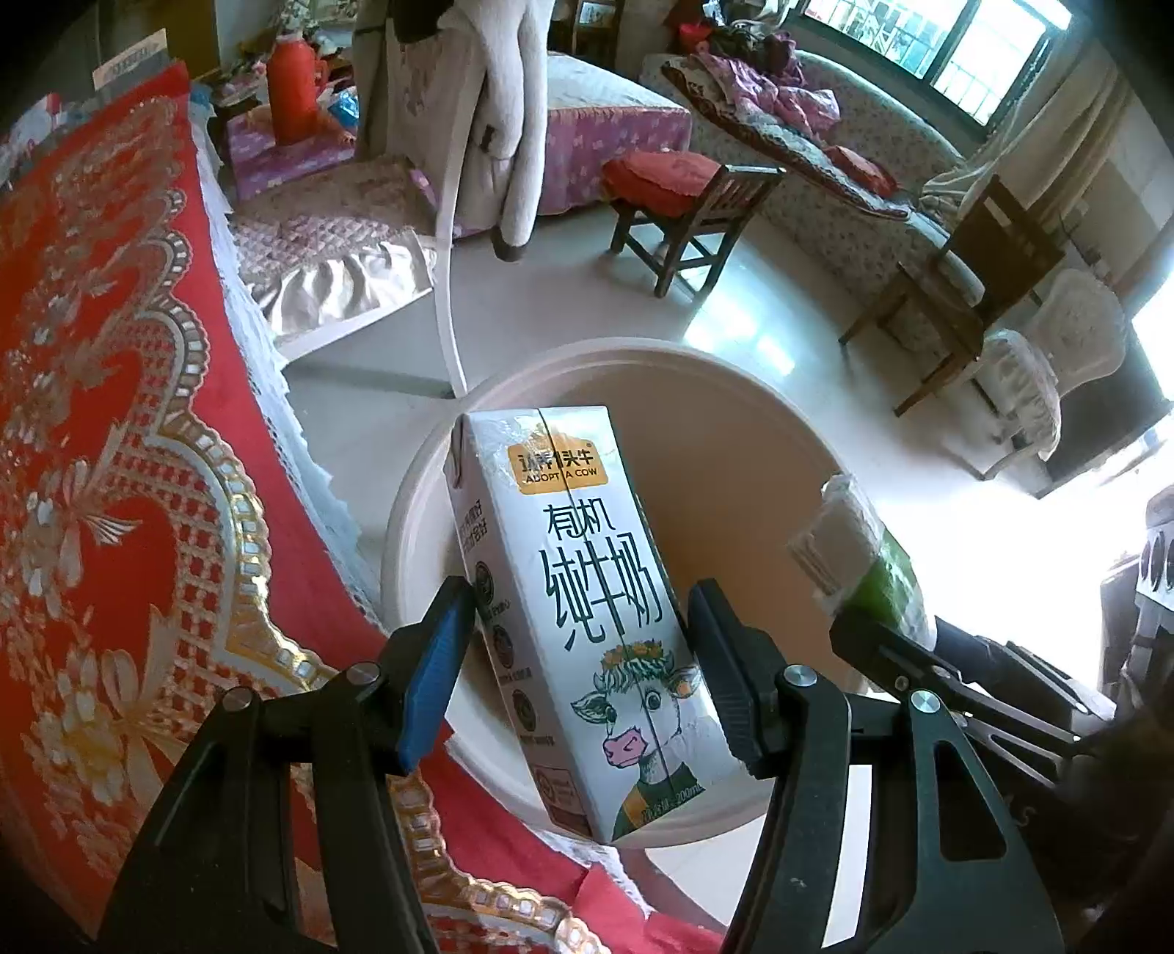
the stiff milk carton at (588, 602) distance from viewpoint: 10.4 cm
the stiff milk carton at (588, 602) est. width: 4.9 cm
